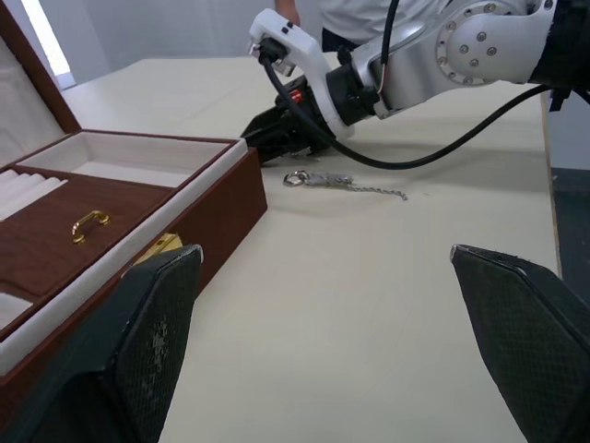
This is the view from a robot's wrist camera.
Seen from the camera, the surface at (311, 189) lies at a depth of twenty-nine centimetres.
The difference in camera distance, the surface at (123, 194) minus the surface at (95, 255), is five centimetres.
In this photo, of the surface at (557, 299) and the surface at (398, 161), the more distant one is the surface at (398, 161).
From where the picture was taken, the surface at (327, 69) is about twenty-eight centimetres away.
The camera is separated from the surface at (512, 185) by twenty-five centimetres.
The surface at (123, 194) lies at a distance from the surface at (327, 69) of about eighteen centimetres.
